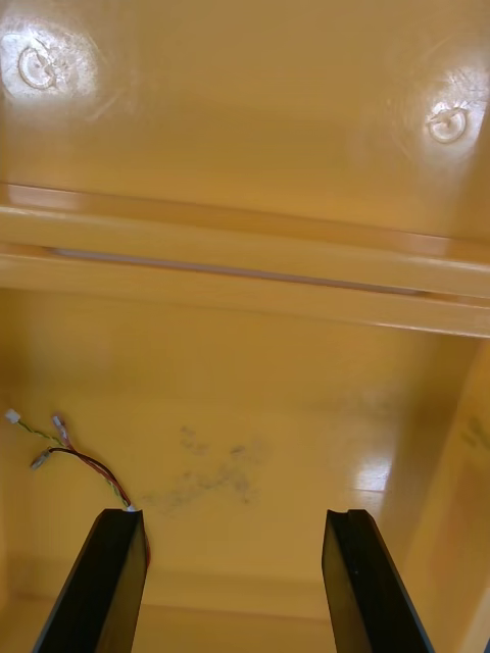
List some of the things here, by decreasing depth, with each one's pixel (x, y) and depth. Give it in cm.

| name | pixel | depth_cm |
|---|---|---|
| wire cable with connectors | [62, 442] | 26.4 |
| yellow plastic bin | [245, 246] | 16.4 |

